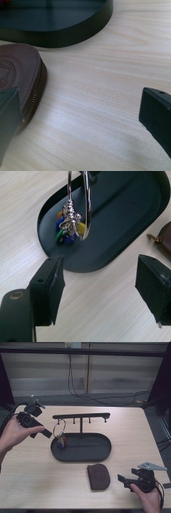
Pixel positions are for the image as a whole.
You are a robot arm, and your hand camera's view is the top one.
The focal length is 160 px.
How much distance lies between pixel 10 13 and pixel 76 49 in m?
0.182

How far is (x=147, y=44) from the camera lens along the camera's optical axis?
0.192 meters

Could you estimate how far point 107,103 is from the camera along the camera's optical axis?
0.160 meters

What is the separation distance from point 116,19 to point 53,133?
6.94 inches

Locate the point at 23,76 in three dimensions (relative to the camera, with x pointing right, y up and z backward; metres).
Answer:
(-0.064, 0.009, -0.155)

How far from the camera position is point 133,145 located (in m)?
0.135

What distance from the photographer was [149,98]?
91 mm

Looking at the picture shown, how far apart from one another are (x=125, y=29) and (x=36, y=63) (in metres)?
0.126

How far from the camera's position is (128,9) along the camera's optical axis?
0.765ft

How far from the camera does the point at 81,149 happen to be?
139 millimetres

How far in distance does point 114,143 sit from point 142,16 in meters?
0.173

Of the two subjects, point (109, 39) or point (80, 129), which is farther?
point (109, 39)

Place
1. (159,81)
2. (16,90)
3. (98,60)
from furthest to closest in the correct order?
(98,60) > (159,81) > (16,90)

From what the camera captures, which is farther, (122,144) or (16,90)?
(122,144)

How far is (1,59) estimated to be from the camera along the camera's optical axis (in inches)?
6.66

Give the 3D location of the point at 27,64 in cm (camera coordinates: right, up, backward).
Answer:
(-6.3, 2.3, -16.2)

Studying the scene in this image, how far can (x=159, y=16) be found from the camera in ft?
0.703
